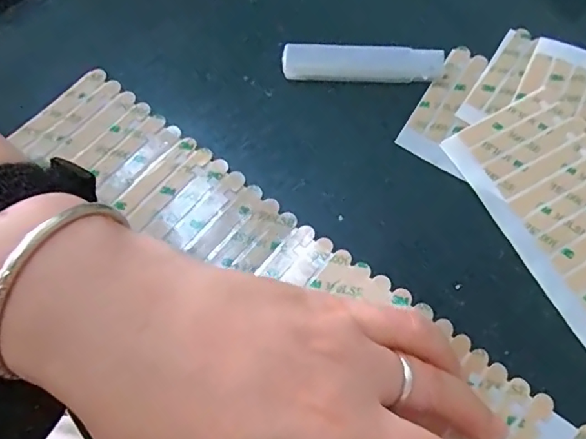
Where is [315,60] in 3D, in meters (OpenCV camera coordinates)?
(0.012, -0.082, 0.258)

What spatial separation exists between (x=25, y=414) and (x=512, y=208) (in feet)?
0.743

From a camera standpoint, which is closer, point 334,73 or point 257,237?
point 257,237

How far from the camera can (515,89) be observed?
0.851 feet

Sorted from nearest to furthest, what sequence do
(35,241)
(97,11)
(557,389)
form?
(35,241), (557,389), (97,11)

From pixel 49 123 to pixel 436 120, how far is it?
196 mm

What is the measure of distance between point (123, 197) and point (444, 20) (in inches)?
9.62

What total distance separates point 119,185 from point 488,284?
7.07 inches

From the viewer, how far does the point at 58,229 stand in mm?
158

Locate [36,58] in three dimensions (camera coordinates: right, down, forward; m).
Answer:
(-0.176, -0.111, 0.349)

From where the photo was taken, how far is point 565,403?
207 millimetres

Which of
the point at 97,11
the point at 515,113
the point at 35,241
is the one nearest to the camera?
the point at 35,241

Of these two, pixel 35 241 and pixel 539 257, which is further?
pixel 539 257

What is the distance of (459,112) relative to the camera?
0.257 m

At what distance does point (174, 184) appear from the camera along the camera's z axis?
24.1 cm

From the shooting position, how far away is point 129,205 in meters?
0.237

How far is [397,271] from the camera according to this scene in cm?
22.2

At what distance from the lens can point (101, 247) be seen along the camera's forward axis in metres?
0.163

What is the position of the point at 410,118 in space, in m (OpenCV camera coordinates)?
(0.060, -0.052, 0.255)

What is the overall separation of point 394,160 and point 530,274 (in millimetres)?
84

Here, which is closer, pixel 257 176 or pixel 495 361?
pixel 495 361

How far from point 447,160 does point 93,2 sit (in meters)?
0.257

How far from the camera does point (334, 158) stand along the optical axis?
0.250 metres
